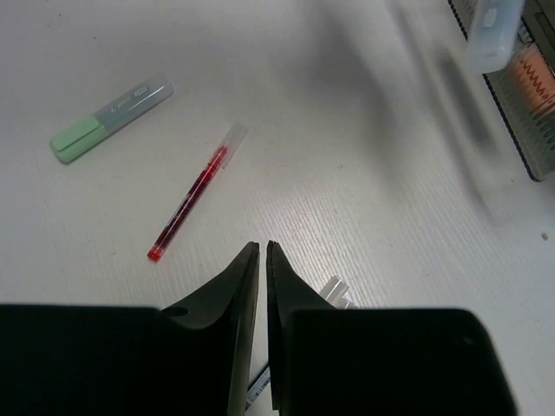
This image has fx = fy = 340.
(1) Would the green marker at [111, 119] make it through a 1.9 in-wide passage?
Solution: Yes
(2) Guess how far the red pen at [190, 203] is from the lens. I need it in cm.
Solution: 29 cm
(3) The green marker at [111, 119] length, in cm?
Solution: 12 cm
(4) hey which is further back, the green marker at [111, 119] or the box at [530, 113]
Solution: The green marker
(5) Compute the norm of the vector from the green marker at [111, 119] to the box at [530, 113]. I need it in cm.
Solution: 34 cm
